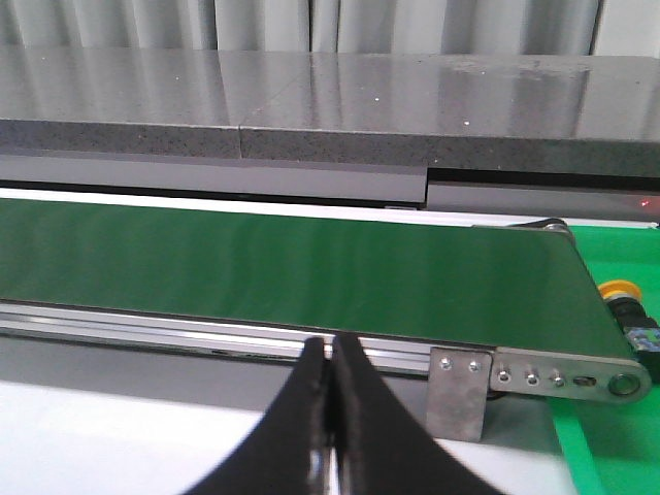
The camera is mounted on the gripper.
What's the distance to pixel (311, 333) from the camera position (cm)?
30.0

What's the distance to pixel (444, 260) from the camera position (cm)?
36.7

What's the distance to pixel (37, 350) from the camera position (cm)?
39.2

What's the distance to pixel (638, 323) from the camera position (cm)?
36.1

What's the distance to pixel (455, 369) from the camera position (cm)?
29.0

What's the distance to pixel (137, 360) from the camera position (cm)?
38.1

